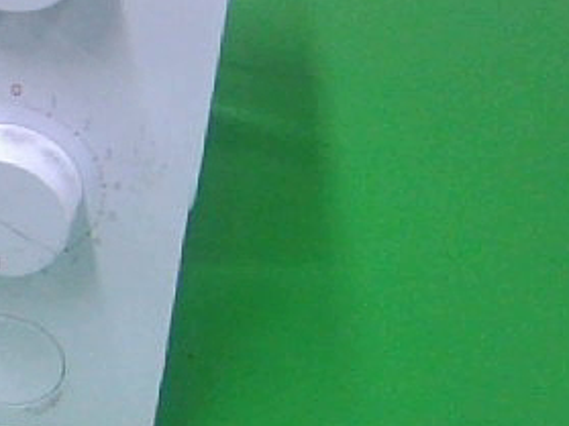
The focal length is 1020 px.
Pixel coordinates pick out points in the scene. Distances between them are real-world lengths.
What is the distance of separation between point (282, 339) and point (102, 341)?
4.73 inches

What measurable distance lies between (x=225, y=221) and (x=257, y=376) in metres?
0.104

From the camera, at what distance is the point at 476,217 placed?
1.679 feet

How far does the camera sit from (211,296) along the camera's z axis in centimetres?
41.5

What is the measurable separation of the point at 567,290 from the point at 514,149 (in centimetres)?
13.2

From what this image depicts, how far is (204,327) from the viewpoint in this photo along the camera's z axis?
397mm

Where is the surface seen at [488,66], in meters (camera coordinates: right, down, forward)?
(0.131, -0.095, 0.678)

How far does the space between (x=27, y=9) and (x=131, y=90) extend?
0.037 m

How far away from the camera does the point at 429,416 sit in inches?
14.93

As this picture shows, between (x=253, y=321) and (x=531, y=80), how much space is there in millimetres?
337

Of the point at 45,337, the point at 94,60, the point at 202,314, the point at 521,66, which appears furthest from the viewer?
the point at 521,66

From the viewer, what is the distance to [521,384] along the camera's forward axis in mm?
406

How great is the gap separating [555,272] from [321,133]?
0.146m

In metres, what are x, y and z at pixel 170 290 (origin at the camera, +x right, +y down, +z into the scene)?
(-0.032, 0.022, 0.285)

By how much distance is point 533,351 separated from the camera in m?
0.425

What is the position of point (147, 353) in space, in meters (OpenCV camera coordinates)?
(-0.040, 0.041, 0.297)

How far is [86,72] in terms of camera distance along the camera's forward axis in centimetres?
24.8

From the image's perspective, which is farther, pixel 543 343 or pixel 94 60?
pixel 543 343

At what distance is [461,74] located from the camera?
66.1 cm

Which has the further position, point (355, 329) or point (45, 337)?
point (355, 329)

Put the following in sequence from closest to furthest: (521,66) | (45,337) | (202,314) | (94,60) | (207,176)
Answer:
1. (94,60)
2. (45,337)
3. (202,314)
4. (207,176)
5. (521,66)

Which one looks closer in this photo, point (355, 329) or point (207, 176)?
point (355, 329)

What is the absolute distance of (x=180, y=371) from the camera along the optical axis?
0.372 meters
